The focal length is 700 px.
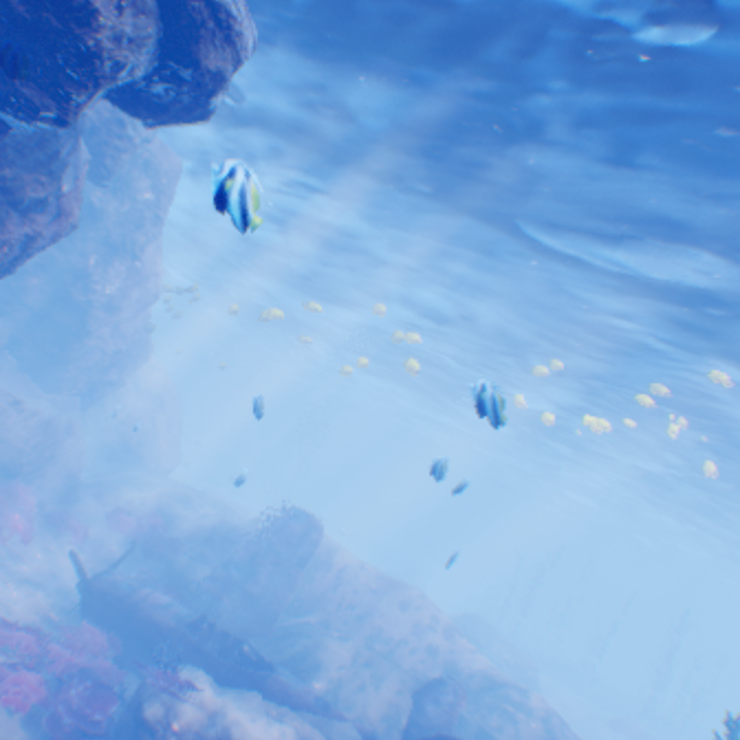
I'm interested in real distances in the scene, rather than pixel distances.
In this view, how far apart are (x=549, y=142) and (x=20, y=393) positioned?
17.1m

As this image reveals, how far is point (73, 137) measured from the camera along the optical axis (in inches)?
412

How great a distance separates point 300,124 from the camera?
17.1 meters

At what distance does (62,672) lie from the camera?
14.0 metres

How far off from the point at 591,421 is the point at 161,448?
66.9 ft

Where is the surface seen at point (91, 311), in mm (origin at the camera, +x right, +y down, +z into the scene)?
(-9430, -1964, 22827)

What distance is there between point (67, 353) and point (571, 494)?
50770mm

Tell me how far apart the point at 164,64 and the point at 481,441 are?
171ft

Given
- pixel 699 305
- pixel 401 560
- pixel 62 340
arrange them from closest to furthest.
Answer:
pixel 699 305 < pixel 62 340 < pixel 401 560

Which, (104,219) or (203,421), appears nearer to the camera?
(104,219)

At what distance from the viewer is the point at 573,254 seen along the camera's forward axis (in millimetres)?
17603

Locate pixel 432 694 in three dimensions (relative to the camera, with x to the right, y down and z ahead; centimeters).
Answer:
(133, 730, 1614)

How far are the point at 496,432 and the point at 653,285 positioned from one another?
33.4 metres

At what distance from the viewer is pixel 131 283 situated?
76.6 ft

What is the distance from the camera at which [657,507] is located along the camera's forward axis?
49.5 metres

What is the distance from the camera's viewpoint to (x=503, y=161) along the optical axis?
48.7ft

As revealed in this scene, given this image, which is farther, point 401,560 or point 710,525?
point 401,560

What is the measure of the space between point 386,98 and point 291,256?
1553 centimetres

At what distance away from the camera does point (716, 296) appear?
1655 cm

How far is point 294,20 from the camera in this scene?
13089 mm

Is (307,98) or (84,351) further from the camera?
(84,351)

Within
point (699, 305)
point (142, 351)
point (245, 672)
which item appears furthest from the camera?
point (142, 351)

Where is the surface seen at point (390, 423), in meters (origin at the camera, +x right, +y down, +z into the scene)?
(1.94, 5.98, 79.01)
